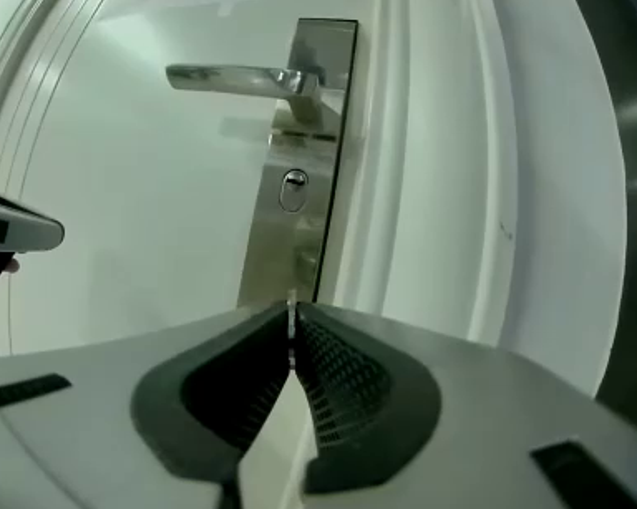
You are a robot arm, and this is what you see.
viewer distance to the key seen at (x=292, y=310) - 11 cm
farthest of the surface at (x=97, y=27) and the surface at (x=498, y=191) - the surface at (x=97, y=27)
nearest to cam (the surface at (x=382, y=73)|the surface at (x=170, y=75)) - the surface at (x=170, y=75)
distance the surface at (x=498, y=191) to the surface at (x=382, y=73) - 14 cm
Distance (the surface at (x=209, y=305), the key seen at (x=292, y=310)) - 16 cm
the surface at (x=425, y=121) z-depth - 18 cm
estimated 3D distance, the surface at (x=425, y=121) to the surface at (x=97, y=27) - 56 cm
